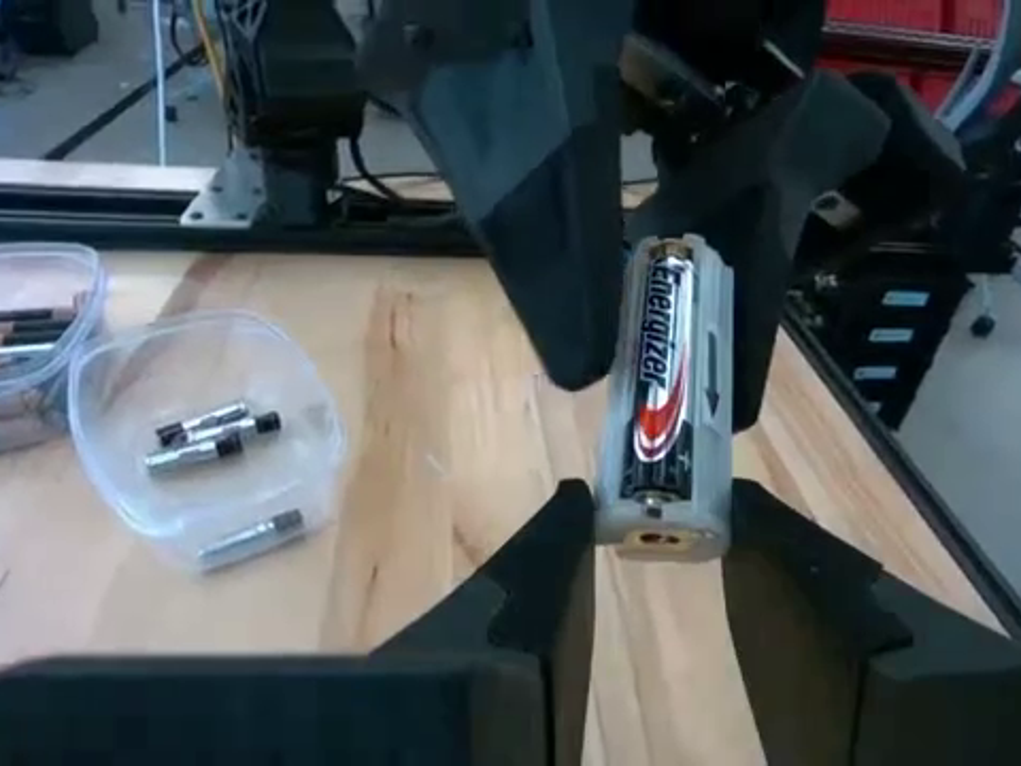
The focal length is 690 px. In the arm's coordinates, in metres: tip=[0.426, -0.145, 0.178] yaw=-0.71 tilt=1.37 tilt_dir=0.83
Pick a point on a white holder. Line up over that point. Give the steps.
White holder: at (658, 518)
Going straight down, the gripper lands at: (658, 508)
Gap right in the image ≈ -0.002 m
Gap up in the image ≈ -0.011 m
Image right, in the arm's axes = (cos(yaw), sin(yaw)) = (cos(-0.71), sin(-0.71)) = (0.758, -0.652)
Image up, in the arm's axes = (-sin(yaw), cos(yaw)) = (0.652, 0.758)
Move = gap right * image right + gap up * image up = -0.002 * (0.758, -0.652) + (-0.011) * (0.652, 0.758) = (-0.009, -0.007) m
New position = tip + move = (0.426, -0.145) + (-0.009, -0.007) = (0.417, -0.152) m
Length of the move = sqrt((-0.009)^2 + (-0.007)^2) = 0.011 m
Lined up already (within 0.02 m)? 0.011 < 0.02, so yes
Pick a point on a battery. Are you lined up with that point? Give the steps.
Battery: at (668, 373)
Going straight down, the gripper lands at: (658, 508)
Gap right in the image ≈ -0.001 m
Gap up in the image ≈ 0.010 m
Image right, in the arm's axes = (cos(yaw), sin(yaw)) = (cos(-0.71), sin(-0.71)) = (0.758, -0.652)
Image up, in the arm's axes = (-sin(yaw), cos(yaw)) = (0.652, 0.758)
Move = gap right * image right + gap up * image up = -0.001 * (0.758, -0.652) + 0.010 * (0.652, 0.758) = (0.006, 0.008) m
New position = tip + move = (0.426, -0.145) + (0.006, 0.008) = (0.432, -0.137) m
Length of the move = sqrt(0.006^2 + 0.008^2) = 0.010 m
Lined up (within 0.02 m)? 0.010 < 0.02, so yes
